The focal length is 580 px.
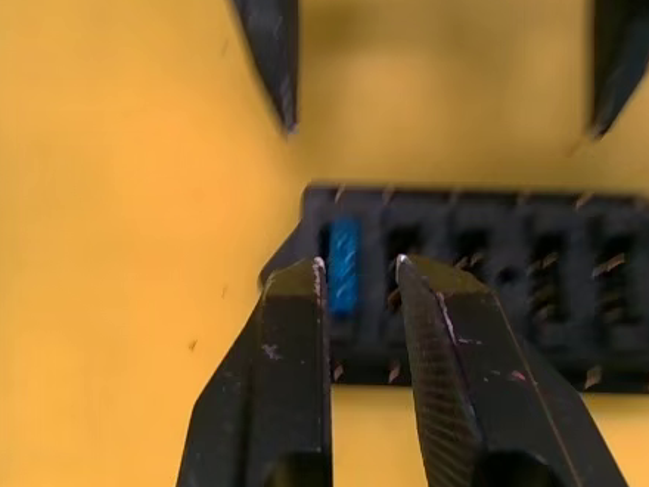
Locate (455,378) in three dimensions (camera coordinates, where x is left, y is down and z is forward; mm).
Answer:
(-15, 15, 66)

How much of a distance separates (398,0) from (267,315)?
127mm

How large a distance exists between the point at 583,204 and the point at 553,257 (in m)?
0.016

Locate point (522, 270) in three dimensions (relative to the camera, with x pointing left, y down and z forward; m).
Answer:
(-0.047, 0.006, 0.137)

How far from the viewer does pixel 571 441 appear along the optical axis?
0.062m

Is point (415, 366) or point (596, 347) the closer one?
point (415, 366)

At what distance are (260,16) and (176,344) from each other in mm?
85

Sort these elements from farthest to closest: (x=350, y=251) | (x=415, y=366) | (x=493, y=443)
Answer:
(x=350, y=251), (x=415, y=366), (x=493, y=443)

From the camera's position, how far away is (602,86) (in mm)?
128

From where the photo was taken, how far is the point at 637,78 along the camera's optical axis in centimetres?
12.4

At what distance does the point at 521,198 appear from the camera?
14.4 centimetres

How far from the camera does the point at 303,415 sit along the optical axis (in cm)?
6.1

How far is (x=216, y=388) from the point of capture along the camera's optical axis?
6.7 centimetres

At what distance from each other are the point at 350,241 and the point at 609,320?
0.065 metres

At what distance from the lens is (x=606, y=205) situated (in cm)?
14.4

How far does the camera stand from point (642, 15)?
0.119 m

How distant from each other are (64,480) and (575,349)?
13.1 centimetres

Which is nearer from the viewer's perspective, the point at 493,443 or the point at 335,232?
the point at 493,443

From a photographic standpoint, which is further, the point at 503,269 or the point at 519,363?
the point at 503,269

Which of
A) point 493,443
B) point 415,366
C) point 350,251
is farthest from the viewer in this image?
point 350,251

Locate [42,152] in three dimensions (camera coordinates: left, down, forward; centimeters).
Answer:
(8.0, -2.6, 15.8)

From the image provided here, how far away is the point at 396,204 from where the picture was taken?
13.6 cm
